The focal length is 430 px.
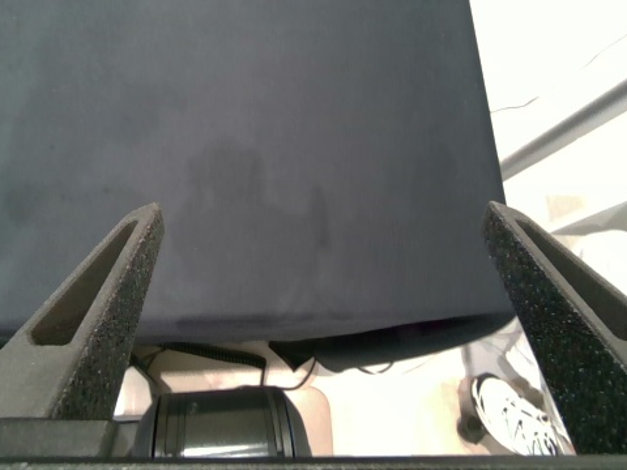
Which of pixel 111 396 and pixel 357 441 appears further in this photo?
pixel 357 441

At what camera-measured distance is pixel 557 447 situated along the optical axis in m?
0.983

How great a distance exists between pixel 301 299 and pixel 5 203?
0.804 ft

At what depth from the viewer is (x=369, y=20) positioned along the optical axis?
43.2 cm

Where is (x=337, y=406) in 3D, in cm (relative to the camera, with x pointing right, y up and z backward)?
(5.8, -42.6, -105.6)

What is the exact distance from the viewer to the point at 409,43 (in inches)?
17.18

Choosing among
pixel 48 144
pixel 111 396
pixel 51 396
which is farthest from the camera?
pixel 48 144

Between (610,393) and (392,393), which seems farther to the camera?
(392,393)

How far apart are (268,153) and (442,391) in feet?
3.164

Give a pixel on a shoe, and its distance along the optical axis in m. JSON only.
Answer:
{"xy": [514, 418], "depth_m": 1.020}

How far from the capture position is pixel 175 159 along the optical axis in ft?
1.160

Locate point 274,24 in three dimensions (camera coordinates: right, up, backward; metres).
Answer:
(-0.038, 0.204, -0.407)

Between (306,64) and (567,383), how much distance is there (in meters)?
0.373

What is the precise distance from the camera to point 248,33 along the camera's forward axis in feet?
1.308

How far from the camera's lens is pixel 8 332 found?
0.295 metres

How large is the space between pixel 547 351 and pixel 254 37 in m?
0.386

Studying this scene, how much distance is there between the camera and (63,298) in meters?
0.084

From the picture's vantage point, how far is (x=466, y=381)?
3.703 feet
